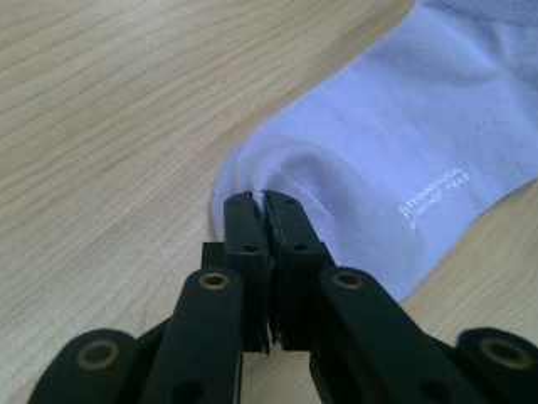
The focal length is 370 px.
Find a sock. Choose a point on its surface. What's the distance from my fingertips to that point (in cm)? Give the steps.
Where the fingertips would meet: pixel (253, 208), depth ≈ 11.2 cm
Sock: pixel (439, 122), depth ≈ 16.2 cm
Forward = object depth − fingertip depth = 16.2 − 11.2 = 5.0 cm
Right of the fingertips ≈ 8.8 cm
Down from the fingertips ≈ -3.8 cm
Straight-line distance = √(forward² + right² + down²) = √(5.0² + 8.8² + (-3.8)²) = 10.8 cm
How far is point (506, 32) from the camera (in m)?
0.160
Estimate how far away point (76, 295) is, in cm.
12.2
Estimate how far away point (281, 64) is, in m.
0.171
